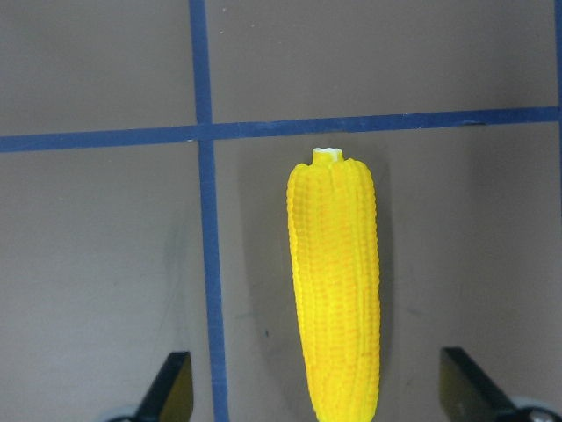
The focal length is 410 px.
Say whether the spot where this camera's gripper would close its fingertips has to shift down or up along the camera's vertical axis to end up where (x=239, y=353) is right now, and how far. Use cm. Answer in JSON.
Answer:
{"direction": "down", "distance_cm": 3.4}

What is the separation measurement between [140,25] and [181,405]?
220 mm

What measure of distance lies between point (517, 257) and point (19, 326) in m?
0.324

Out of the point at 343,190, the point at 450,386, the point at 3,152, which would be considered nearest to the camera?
the point at 450,386

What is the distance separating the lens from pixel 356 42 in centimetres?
25.5

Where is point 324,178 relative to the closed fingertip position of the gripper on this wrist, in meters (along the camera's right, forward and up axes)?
(0.010, 0.058, 0.076)

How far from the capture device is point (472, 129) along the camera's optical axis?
260mm

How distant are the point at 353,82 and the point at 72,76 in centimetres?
17.4

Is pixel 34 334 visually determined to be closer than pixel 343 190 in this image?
No

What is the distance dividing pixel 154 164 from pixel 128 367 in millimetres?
131

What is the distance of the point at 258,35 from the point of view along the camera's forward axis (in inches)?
9.94

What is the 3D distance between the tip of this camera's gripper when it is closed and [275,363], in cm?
11.4

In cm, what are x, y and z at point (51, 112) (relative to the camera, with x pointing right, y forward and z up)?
(-14.2, 25.1, 6.2)

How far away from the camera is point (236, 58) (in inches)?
9.95

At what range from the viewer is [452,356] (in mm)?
136

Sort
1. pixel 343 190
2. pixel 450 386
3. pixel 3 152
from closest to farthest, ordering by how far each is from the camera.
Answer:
1. pixel 450 386
2. pixel 343 190
3. pixel 3 152

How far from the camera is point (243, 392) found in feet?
0.871

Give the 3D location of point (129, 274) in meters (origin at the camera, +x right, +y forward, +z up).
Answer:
(-0.097, 0.258, -0.039)

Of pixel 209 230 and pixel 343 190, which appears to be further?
pixel 209 230

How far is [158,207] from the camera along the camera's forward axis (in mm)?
256

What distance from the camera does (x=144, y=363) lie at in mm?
262

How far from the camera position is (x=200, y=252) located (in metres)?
0.259

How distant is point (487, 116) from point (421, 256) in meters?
0.098

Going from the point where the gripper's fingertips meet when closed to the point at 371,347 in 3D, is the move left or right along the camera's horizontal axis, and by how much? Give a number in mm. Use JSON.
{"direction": "right", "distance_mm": 37}

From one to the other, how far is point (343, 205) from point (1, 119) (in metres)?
0.216

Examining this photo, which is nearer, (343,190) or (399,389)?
(343,190)

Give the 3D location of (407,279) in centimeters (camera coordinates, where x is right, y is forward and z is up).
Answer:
(8.2, 26.5, -4.3)
